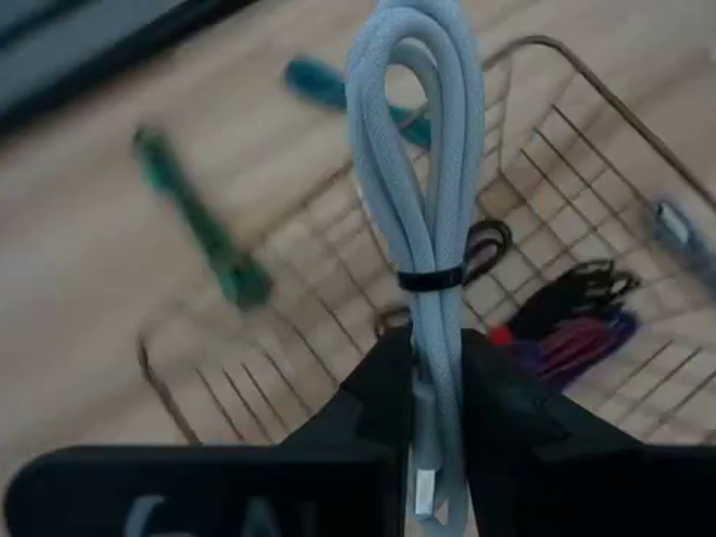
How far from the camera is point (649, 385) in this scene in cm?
33.4

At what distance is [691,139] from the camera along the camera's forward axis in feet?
1.195

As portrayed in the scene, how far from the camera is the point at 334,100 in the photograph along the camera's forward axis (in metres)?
0.396

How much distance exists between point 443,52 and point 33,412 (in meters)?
0.413

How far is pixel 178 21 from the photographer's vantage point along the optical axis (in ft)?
1.378

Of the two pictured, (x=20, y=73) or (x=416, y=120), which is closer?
(x=416, y=120)

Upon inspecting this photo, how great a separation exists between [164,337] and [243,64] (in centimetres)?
23.2

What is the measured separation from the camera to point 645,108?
1.224 ft

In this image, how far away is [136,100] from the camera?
16.39 inches

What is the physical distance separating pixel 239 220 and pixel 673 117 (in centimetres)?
35.7

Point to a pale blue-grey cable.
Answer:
(419,194)

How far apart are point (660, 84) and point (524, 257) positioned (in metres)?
0.186

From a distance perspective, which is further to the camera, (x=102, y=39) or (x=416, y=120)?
(x=102, y=39)

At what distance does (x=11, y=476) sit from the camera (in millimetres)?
369

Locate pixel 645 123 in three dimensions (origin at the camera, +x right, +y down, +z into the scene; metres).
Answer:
(0.231, -0.117, 0.371)

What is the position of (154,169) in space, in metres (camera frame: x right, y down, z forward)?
(-0.161, -0.079, 0.395)

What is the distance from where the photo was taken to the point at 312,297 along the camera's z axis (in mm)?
372

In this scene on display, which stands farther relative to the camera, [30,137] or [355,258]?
[30,137]
